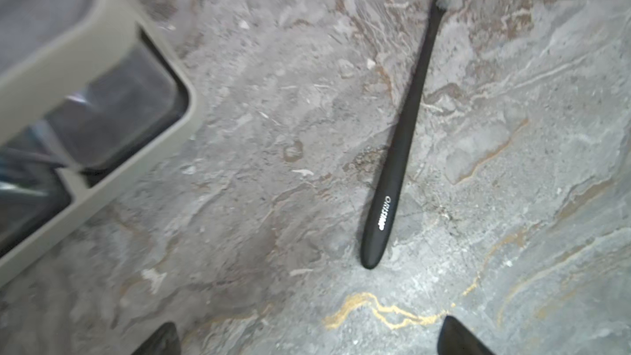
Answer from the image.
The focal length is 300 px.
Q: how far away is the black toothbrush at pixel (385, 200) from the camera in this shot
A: 181 mm
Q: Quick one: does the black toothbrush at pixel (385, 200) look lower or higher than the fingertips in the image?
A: higher
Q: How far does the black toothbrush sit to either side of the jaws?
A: right by 47 mm
